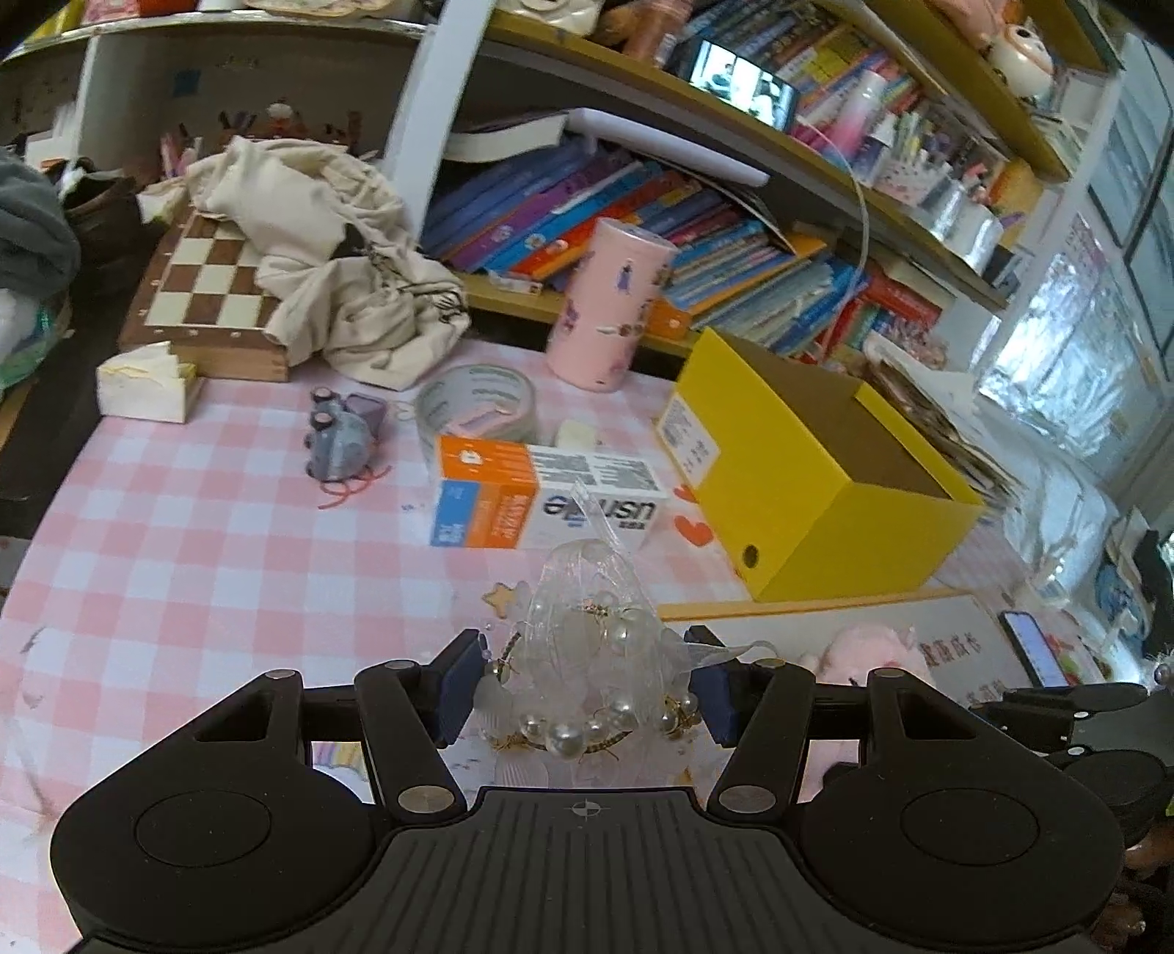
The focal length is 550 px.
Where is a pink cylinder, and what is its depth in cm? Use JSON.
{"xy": [625, 263], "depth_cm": 46.8}
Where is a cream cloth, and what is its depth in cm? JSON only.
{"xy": [385, 312], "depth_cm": 40.9}
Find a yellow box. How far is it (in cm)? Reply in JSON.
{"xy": [821, 492], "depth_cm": 33.8}
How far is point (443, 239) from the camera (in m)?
0.550
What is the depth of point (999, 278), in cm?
65.6
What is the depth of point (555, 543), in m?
0.351
